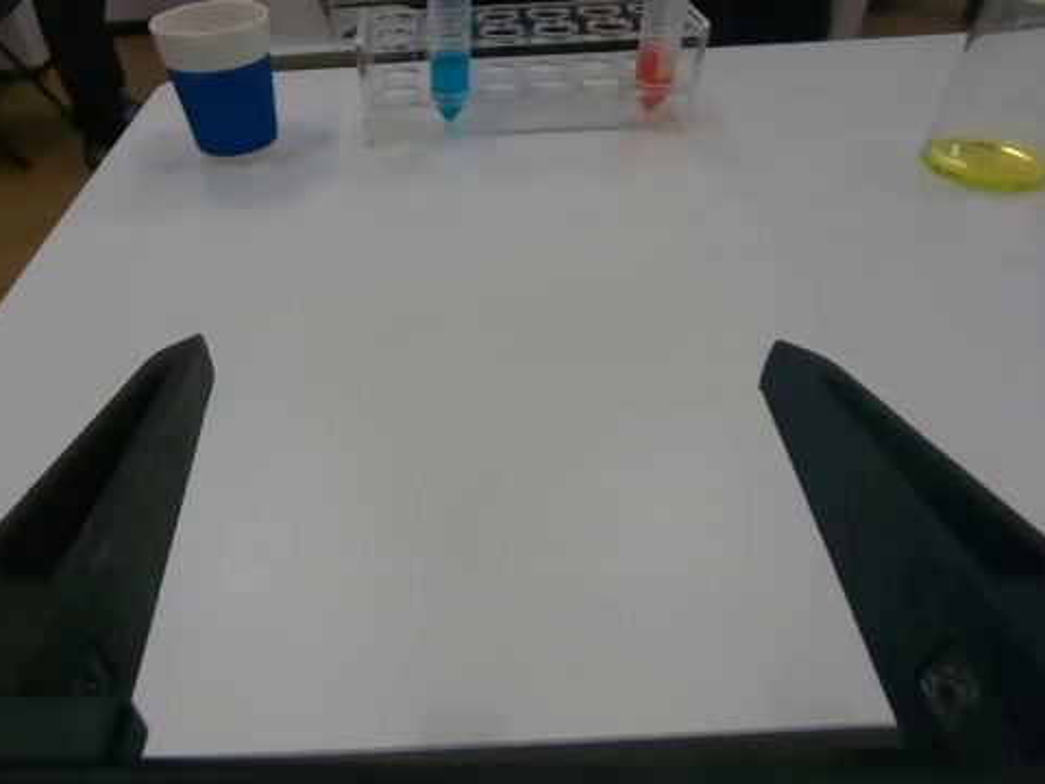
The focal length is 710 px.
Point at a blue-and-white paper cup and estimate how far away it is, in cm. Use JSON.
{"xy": [210, 33], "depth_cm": 43.3}
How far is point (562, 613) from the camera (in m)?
0.240
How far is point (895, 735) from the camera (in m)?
0.207
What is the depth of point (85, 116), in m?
2.038
